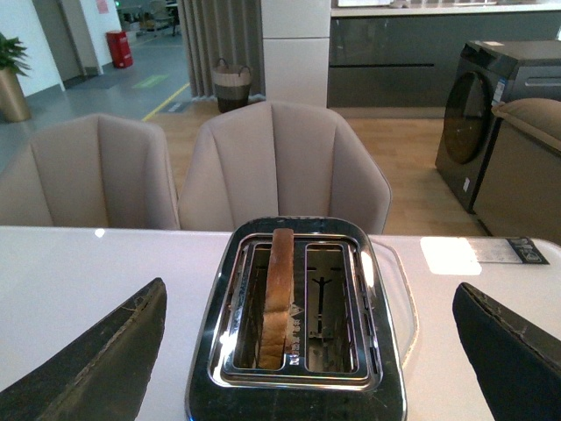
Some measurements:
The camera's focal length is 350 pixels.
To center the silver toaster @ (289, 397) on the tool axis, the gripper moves 0.2cm left and 14.7cm down.
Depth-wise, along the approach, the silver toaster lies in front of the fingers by 6.0cm.
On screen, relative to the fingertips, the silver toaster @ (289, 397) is lower.
